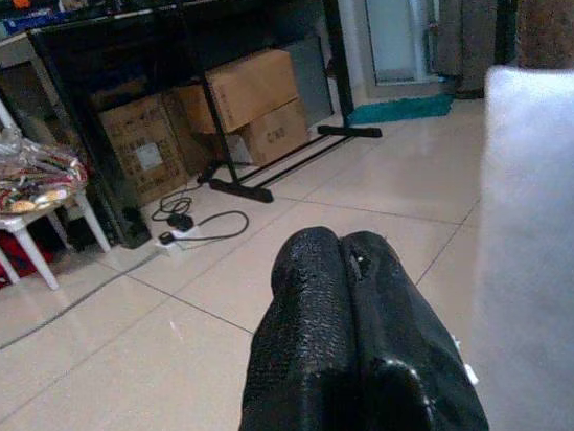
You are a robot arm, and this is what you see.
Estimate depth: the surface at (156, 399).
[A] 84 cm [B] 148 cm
[A]

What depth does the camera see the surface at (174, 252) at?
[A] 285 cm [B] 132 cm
[B]

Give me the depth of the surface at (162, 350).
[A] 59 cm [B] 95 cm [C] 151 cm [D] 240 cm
[B]

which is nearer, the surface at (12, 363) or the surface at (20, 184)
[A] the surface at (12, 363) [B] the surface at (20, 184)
[A]

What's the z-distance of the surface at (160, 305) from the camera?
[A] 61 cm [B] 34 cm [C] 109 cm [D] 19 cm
[C]

